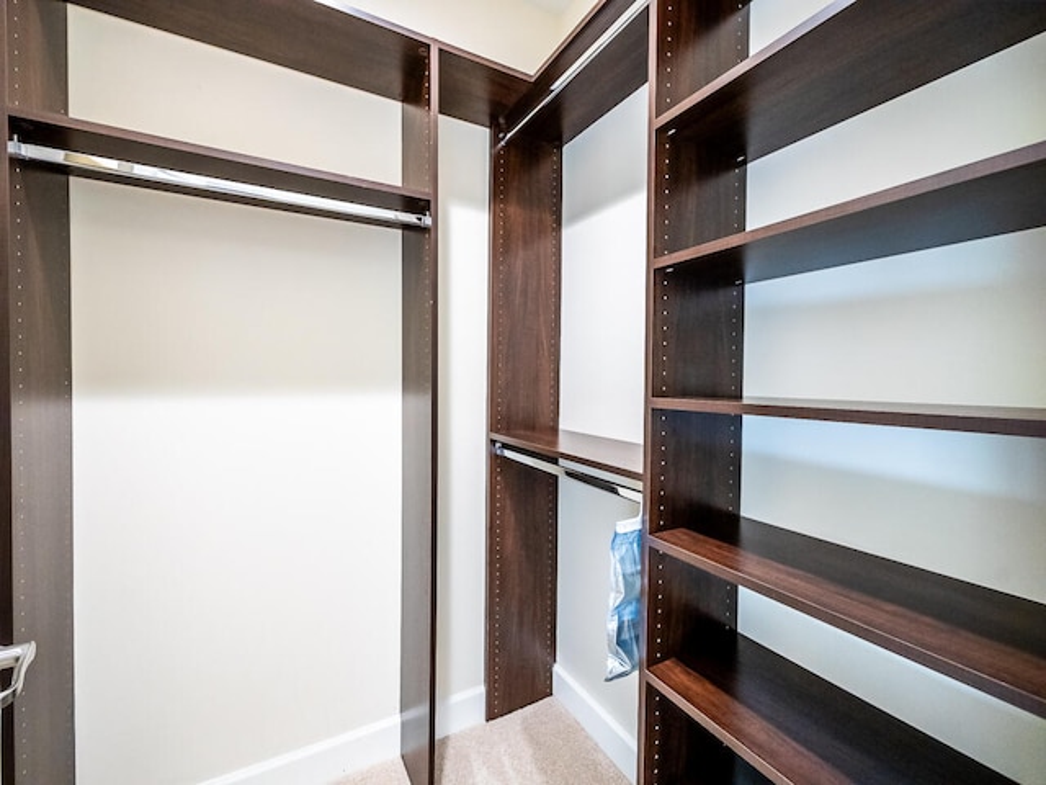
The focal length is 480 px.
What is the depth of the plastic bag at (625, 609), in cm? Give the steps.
Edges: (627, 519), (622, 677)
Physical span: about 37.9 cm
Apparent span = sqrt((627 - 622)^2 + (677 - 519)^2) = 158 px
Depth = focal length * physical span / apparent span = 480 * 37.9 / 158 = 115.1 cm
